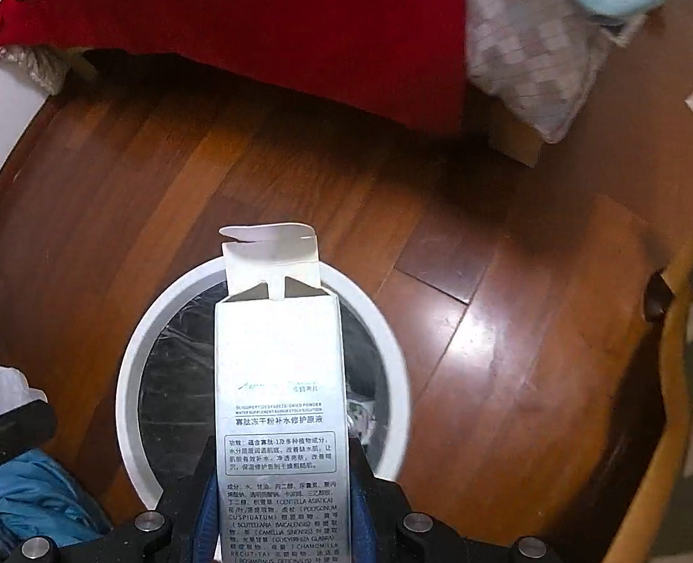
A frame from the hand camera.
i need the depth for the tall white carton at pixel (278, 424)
Somewhere near 3.6 in.

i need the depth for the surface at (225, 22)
Somewhere near 19.0 in.

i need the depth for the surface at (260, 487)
Somewhere near 3.4 in.

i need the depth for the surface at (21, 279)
Somewhere near 30.7 in.

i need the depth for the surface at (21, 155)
Somewhere near 38.8 in.

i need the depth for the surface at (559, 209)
Somewhere near 20.9 in.

